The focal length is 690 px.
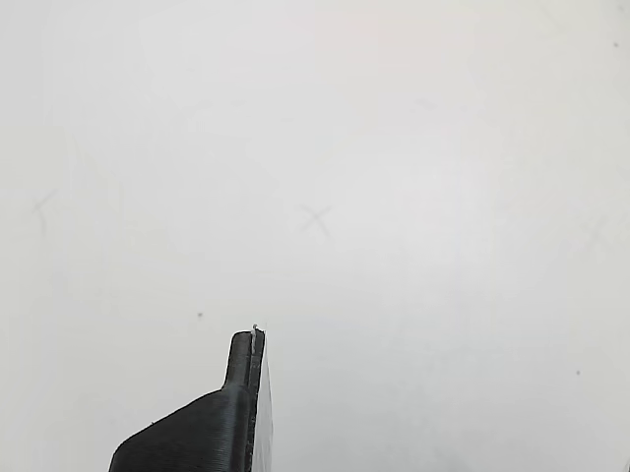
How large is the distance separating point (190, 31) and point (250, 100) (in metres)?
0.051

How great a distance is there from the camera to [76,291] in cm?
24.6

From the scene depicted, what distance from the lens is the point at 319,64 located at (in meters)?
0.291

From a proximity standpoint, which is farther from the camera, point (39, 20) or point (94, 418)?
point (39, 20)

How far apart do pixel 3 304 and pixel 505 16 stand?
0.267 metres

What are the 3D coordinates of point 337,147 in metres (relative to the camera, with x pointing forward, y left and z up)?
(0.275, -0.002, 0.037)

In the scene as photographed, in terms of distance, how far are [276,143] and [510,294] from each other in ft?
0.366

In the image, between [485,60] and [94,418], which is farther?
[485,60]

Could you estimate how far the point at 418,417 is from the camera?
0.771 feet

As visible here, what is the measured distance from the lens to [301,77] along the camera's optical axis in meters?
0.288

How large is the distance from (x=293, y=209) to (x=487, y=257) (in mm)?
78

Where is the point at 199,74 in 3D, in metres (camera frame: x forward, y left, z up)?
(0.287, 0.059, 0.073)

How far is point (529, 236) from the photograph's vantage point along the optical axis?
26.4cm

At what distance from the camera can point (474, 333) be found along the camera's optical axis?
24.8 centimetres

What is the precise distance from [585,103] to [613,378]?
0.129 m

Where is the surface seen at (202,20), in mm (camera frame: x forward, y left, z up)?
(300, 62, 103)

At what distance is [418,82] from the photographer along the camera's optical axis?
0.290 meters

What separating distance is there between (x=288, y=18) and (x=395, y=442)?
0.194 m

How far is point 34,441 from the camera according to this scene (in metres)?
0.222

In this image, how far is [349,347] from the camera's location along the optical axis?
24.4 centimetres
